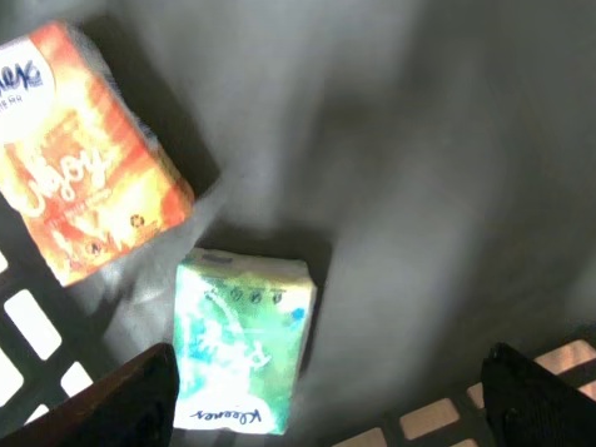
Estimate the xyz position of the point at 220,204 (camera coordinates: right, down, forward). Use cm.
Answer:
(-3.2, -0.8, 17.6)

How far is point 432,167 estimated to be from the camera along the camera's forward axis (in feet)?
0.584

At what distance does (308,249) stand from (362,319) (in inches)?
1.77

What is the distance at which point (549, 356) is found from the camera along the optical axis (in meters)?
0.192

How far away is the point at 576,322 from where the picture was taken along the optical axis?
0.196 meters

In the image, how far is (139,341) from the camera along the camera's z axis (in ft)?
0.628

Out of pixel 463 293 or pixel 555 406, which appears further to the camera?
pixel 463 293

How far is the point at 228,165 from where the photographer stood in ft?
0.566

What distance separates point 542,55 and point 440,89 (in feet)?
0.157

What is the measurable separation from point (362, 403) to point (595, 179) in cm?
15.8

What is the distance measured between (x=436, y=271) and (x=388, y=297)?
0.026 meters

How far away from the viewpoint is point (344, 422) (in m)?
0.203

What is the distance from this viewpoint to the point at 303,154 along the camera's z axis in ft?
0.568

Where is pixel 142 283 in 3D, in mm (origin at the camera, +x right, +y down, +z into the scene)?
(-68, 27, 184)

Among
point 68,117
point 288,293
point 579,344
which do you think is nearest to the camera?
point 68,117

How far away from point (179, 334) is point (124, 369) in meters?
0.081

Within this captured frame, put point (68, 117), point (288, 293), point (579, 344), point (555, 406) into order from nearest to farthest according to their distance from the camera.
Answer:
1. point (555, 406)
2. point (68, 117)
3. point (288, 293)
4. point (579, 344)

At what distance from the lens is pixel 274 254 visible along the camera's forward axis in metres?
0.184

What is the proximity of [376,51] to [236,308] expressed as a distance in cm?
11.7

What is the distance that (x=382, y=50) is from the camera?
16.3 cm

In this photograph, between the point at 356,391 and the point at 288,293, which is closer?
the point at 288,293

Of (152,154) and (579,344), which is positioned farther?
(579,344)

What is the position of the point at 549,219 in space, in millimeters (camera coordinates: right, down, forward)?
(122, -2, 188)
